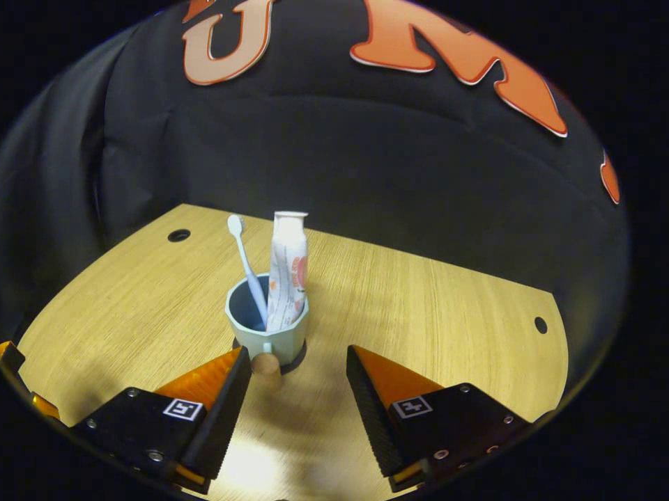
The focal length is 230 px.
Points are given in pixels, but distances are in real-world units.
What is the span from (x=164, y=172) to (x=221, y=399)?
65.3cm

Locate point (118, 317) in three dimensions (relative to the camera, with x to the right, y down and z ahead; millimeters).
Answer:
(-360, 132, 227)

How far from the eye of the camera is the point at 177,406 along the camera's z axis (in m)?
0.050

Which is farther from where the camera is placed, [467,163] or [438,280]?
[438,280]

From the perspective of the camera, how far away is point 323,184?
41.3cm

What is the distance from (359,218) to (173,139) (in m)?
0.506

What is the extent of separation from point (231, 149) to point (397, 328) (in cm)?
50.2

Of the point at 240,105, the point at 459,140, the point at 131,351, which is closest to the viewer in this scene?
the point at 131,351

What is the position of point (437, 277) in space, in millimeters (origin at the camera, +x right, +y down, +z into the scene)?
(225, 64, 441)

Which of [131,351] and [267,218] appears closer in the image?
[131,351]

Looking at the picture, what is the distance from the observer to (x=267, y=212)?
498mm

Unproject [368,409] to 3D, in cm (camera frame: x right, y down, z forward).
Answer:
(2.2, 9.0, 8.5)

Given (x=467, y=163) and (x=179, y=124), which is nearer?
(x=467, y=163)

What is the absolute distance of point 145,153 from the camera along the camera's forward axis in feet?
1.243

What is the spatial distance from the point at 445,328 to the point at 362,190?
320 millimetres

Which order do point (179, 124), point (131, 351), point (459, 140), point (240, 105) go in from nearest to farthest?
point (131, 351), point (459, 140), point (240, 105), point (179, 124)

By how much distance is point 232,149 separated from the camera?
15.40 inches

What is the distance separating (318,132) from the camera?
333 mm

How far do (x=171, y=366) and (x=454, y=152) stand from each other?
55.7 cm

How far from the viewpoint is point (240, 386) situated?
0.331 feet

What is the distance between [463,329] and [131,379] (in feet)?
1.788

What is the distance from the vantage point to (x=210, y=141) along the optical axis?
38.1 centimetres

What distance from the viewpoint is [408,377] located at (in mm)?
99
